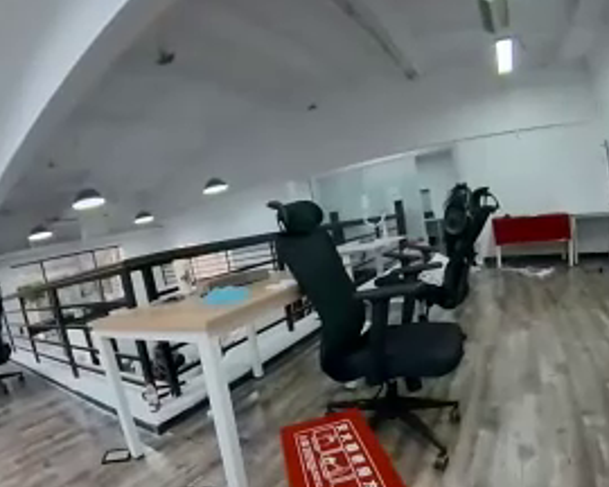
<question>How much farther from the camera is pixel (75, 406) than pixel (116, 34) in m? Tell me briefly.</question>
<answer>Estimated 0.48 m.</answer>
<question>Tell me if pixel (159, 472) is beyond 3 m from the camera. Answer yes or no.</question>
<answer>No</answer>
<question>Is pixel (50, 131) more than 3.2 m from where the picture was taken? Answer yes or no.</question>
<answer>No</answer>
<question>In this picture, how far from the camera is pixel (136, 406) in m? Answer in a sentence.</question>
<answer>I'd estimate 1.72 m.</answer>
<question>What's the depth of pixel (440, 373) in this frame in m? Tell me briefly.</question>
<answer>Roughly 1.20 m.</answer>
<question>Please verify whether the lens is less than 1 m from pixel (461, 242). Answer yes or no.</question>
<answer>No</answer>
